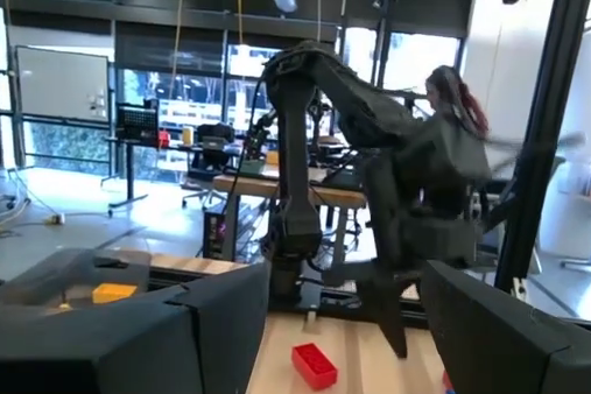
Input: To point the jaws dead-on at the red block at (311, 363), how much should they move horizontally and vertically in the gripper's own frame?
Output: left 0.8cm; down 28.5cm
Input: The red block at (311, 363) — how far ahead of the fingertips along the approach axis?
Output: approx. 28.6cm
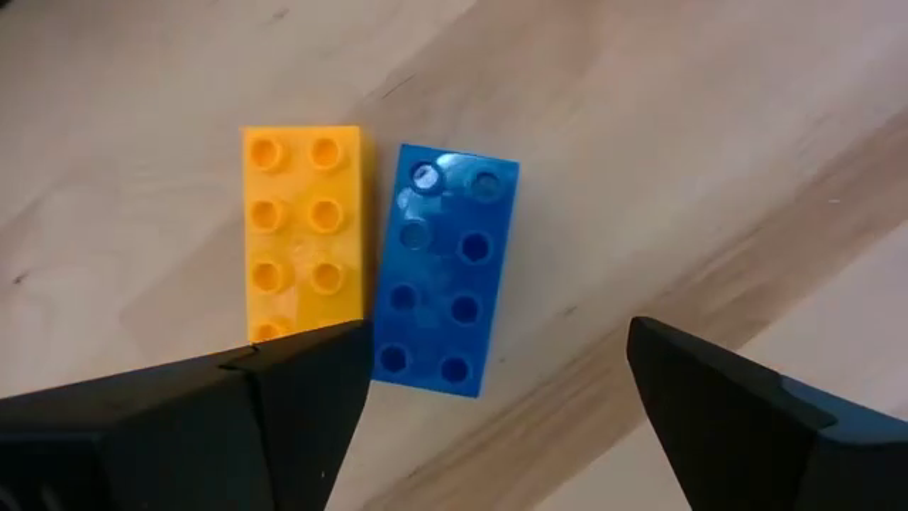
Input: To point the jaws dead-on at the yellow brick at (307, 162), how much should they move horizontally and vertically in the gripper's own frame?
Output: left 5.4cm; up 3.7cm
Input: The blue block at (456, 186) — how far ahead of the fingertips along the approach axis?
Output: approx. 2.9cm
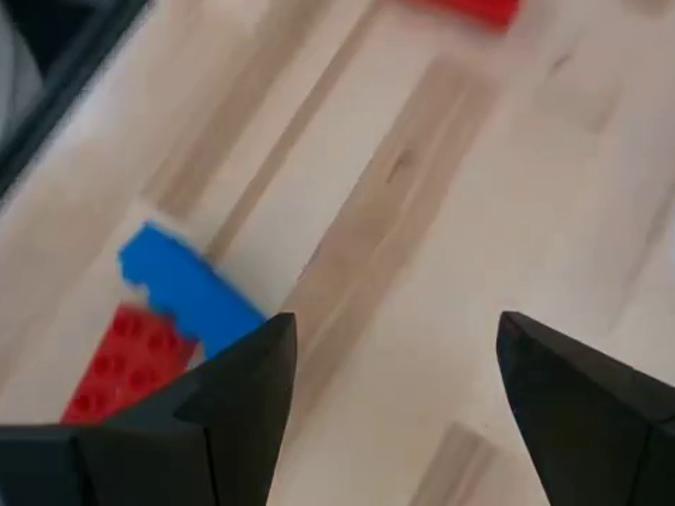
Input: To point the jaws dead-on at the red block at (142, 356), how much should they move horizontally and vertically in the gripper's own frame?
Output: left 9.5cm; down 4.5cm
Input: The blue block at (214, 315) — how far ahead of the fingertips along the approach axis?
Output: approx. 5.9cm
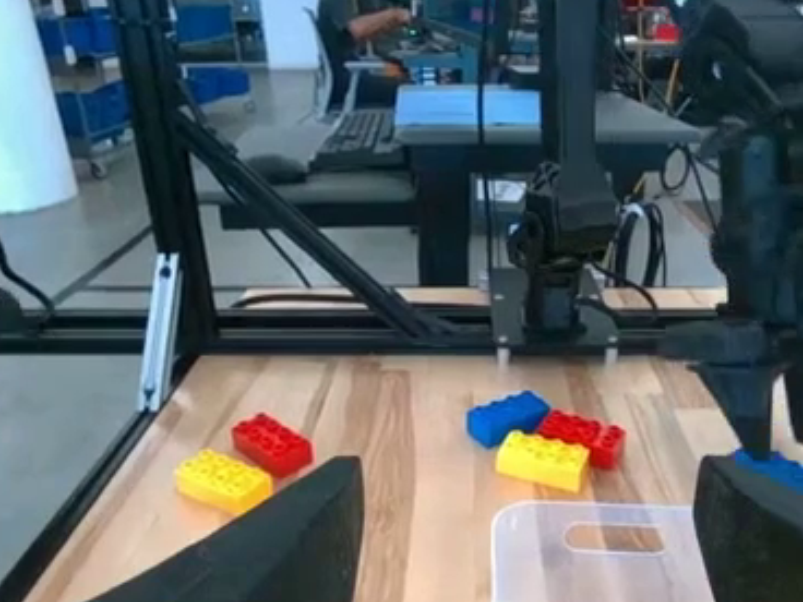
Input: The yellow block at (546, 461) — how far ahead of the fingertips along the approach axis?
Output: approx. 37.0cm
